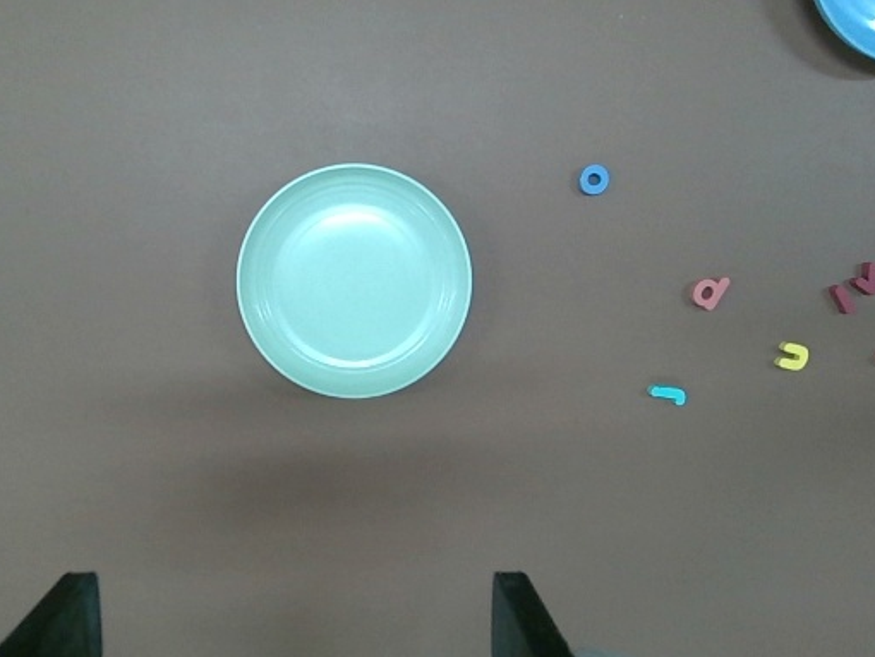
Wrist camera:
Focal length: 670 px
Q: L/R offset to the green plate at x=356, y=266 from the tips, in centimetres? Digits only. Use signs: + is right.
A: 2.3
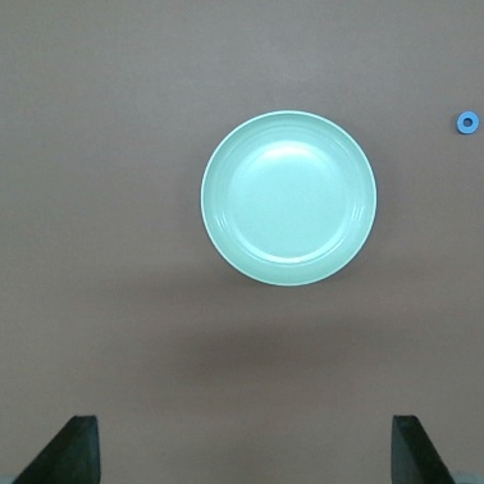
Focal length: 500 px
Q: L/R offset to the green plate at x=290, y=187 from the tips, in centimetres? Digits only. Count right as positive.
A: 2.3
